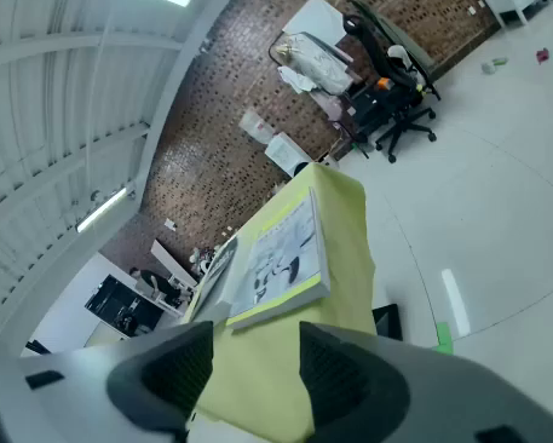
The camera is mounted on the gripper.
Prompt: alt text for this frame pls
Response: Tilted gripper-camera view of books on a yellow-draped surface in a brick-walled room.

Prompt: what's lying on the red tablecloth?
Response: The cloth is yellow; books are on it.

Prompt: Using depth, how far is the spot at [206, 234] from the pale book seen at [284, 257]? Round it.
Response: approximately 3.9 metres

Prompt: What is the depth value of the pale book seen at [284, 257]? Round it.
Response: approximately 0.3 metres

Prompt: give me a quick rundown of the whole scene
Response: The view is tilted, with a gripper's dark fingers at the bottom edge and a yellow-covered surface holding books just ahead. Behind it is a large room with a brick wall, a pale shiny floor and a black office chair near some clutter. A person in dark clothes is in the background on the left, under a white ceiling with strip lights.

